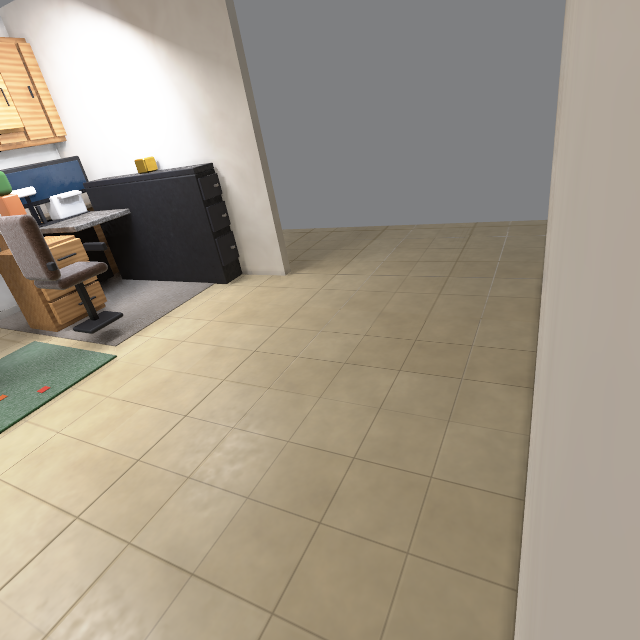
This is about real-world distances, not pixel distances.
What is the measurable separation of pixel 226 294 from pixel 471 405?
2.41 m

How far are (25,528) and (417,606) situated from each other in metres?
1.55

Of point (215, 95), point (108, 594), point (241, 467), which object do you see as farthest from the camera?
point (215, 95)

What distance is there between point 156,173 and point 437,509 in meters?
3.44

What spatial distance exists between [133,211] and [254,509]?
334.4 centimetres

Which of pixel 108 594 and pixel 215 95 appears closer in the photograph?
pixel 108 594

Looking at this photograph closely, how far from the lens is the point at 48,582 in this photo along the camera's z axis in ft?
4.71

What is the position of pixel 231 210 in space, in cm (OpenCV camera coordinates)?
(-80.3, -99.4, 373.2)

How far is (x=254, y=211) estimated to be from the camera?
3.62 meters

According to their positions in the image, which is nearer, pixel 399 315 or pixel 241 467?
pixel 241 467

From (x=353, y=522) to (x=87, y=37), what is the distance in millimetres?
4331

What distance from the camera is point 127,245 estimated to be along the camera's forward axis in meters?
4.23

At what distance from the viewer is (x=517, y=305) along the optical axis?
260.2 centimetres

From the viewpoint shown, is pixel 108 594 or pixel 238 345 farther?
pixel 238 345

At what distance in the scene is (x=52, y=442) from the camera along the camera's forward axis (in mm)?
2148

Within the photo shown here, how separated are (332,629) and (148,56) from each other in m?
4.01

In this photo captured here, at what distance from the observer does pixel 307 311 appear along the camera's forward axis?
3.04 metres

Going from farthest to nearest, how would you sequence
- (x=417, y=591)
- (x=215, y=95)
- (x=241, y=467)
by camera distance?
(x=215, y=95), (x=241, y=467), (x=417, y=591)

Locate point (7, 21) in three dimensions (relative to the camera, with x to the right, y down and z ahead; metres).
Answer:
(-2.929, -2.798, 3.853)

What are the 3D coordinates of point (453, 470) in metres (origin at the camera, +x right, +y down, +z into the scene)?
(0.510, 0.574, 1.569)

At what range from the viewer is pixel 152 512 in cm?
163.2

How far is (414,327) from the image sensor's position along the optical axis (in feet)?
8.44

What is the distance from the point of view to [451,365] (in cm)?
216.0
